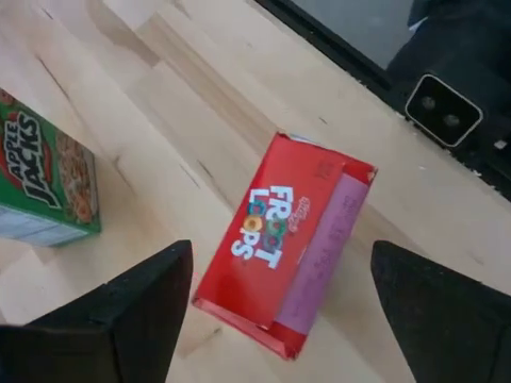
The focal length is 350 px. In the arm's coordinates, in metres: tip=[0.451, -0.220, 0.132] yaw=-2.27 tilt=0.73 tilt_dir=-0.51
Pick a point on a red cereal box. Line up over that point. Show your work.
Red cereal box: pixel (292, 250)
Going straight down, the gripper lands at: (284, 256)
Error right in the image: about 0.003 m
Error up in the image: about 0.001 m
Image right, in the arm's axes = (cos(yaw), sin(yaw)) = (cos(-2.27), sin(-2.27)) = (-0.644, -0.765)
Image up, in the arm's axes = (-sin(yaw), cos(yaw)) = (0.765, -0.644)
Move = error right * image right + error up * image up = 0.003 * (-0.644, -0.765) + 0.001 * (0.765, -0.644) = (-0.001, -0.003) m
Goal = tip + move = (0.451, -0.220) + (-0.001, -0.003) = (0.450, -0.223) m
Length of the move = sqrt((-0.001)^2 + (-0.003)^2) = 0.003 m
Already lined up (within 0.02 m)? 0.003 < 0.02, so yes
